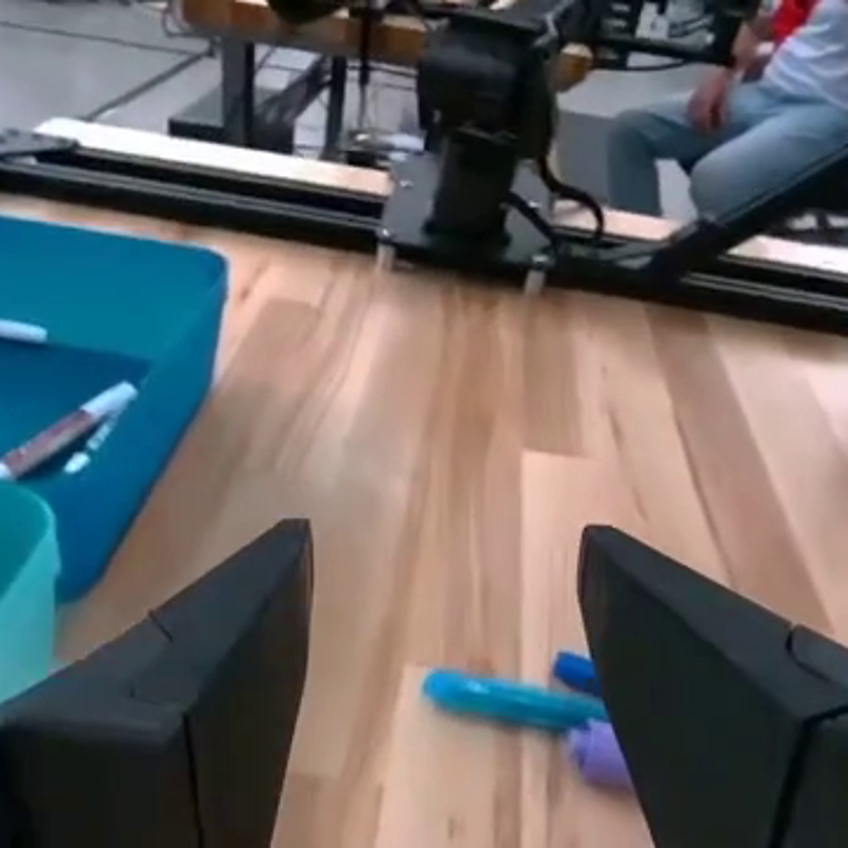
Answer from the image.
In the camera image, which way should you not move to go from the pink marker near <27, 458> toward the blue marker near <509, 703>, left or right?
left
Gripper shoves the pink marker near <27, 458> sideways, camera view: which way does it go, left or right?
left
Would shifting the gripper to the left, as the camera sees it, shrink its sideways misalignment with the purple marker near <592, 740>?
no
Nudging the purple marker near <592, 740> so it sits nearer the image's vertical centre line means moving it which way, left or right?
left
